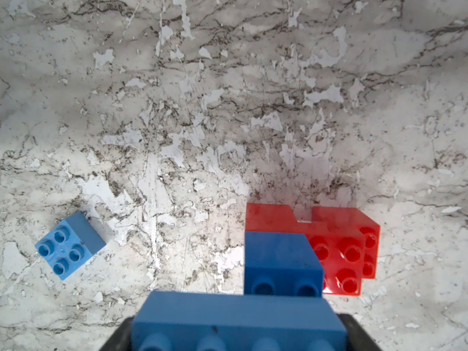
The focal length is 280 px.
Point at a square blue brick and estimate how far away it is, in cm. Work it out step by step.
Pixel: (72, 243)
Opposite edges: (55, 227), (84, 263)
Span in pixels = √((84 − 55)² + (263 − 227)²) = 46 px
Real span ≈ 3.1 cm
Depth = focal length × real span / span in pixels = 280 × 3.1 / 46 = 18.9 cm
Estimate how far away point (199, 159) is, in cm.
20.1
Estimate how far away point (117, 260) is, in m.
0.218
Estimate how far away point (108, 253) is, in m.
0.218
